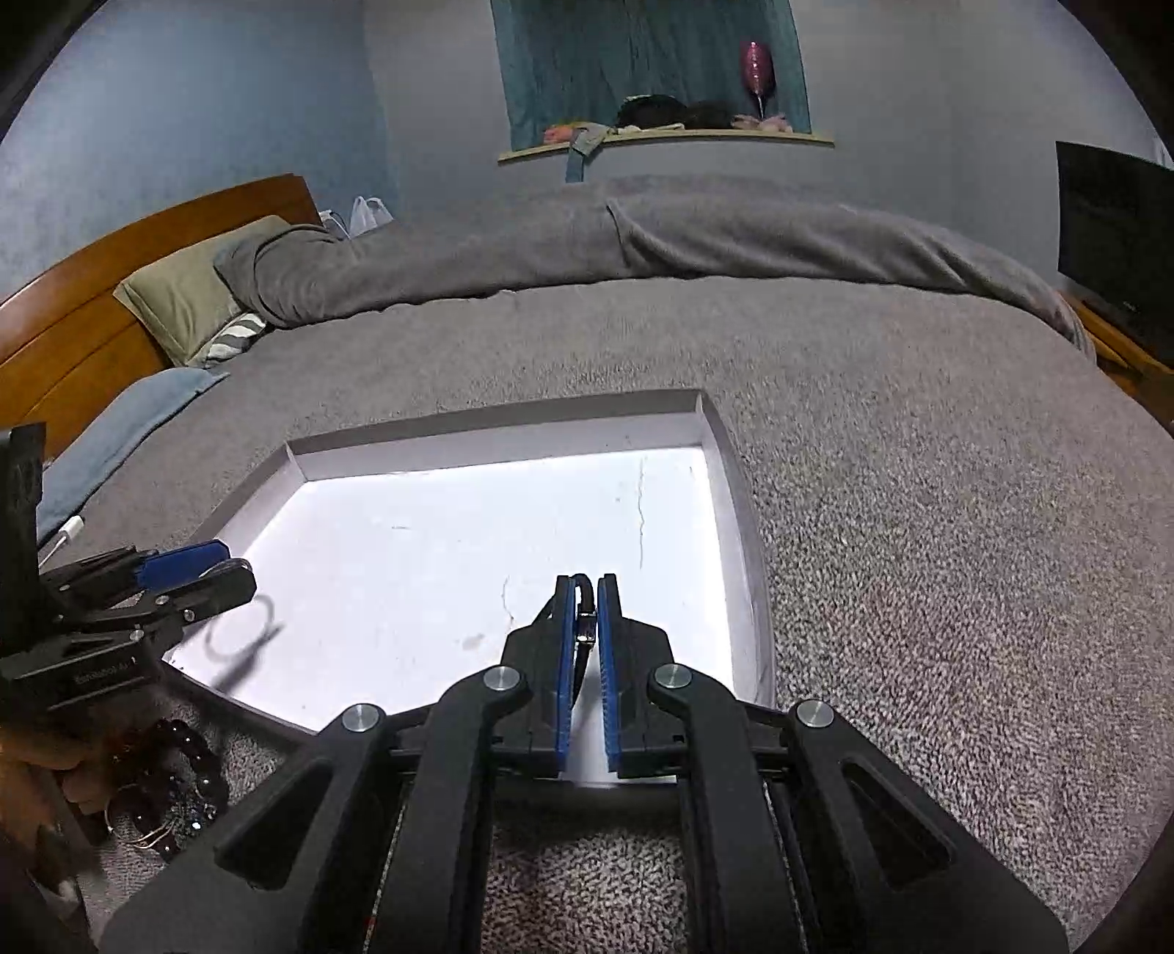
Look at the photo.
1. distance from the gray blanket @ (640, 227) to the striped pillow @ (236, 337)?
995 millimeters
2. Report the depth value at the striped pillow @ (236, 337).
854 millimeters
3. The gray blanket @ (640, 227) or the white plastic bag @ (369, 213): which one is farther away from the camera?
the white plastic bag
